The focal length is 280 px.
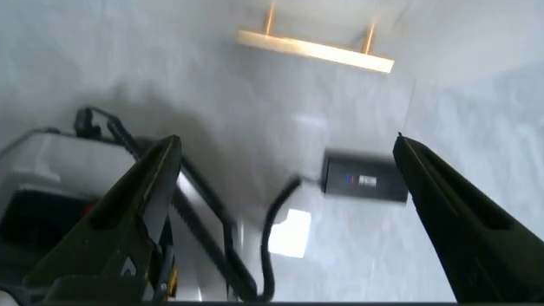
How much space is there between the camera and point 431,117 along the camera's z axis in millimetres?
740

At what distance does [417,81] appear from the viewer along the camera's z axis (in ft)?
2.399

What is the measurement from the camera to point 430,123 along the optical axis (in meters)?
0.742

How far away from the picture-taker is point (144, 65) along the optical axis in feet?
2.347

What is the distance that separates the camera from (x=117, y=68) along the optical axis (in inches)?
28.09

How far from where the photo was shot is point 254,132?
725 millimetres

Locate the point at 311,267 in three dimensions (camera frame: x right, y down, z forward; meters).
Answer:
(0.104, 0.309, 0.754)

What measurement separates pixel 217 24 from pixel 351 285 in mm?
783

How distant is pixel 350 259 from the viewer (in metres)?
0.755

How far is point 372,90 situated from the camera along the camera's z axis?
729 millimetres

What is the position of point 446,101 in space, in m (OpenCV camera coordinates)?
(0.460, -0.135, 0.736)

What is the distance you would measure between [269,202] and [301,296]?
272mm

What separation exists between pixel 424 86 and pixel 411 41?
122mm

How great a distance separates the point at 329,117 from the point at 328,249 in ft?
1.155

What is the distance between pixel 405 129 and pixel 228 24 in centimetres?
53.9

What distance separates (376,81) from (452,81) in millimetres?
204

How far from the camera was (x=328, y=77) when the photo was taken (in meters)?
0.726

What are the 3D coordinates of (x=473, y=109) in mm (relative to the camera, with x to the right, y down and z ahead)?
(533, -115, 739)
